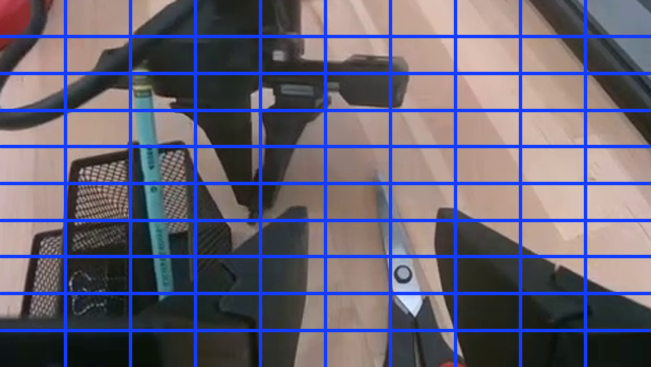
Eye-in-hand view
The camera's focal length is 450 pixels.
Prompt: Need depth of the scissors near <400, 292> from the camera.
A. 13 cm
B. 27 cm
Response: B. 27 cm

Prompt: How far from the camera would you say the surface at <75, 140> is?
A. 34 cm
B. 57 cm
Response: A. 34 cm

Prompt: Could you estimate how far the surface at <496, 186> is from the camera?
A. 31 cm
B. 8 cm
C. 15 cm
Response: A. 31 cm

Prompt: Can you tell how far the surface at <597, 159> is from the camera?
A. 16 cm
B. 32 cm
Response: B. 32 cm

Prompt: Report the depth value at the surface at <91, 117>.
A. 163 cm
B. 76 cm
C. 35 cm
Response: C. 35 cm

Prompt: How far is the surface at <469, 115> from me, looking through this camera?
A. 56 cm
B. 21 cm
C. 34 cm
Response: C. 34 cm

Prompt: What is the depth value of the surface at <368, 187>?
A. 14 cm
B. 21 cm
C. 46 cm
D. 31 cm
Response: D. 31 cm

